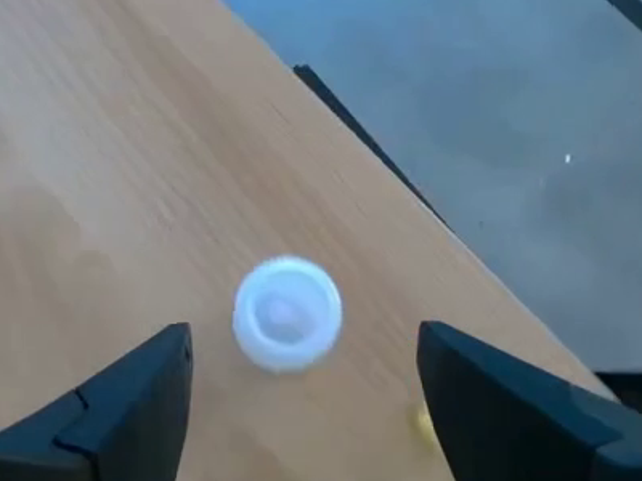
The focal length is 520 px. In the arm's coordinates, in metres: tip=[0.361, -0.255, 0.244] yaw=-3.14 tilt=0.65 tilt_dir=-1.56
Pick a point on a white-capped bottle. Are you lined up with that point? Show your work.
White-capped bottle: at (288, 311)
Spot straight below the gripper: (302, 362)
Error right in the picture ~ -0.004 m
Error up in the picture ~ 0.014 m
Picture right, in the arm's axes = (cos(yaw), sin(yaw)) = (cos(-3.14), sin(-3.14)) = (-1.000, -0.002)
Picture up, in the arm's axes = (-sin(yaw), cos(yaw)) = (0.002, -1.000)
Move = error right * picture right + error up * picture up = -0.004 * (-1.000, -0.002) + 0.014 * (0.002, -1.000) = (0.004, -0.014) m
Target = tip + move = (0.361, -0.255) + (0.004, -0.014) = (0.365, -0.269) m
Length of the move = sqrt(0.004**2 + (-0.014)**2) = 0.015 m
Lined up (within 0.02 m)? 0.015 < 0.02, so yes
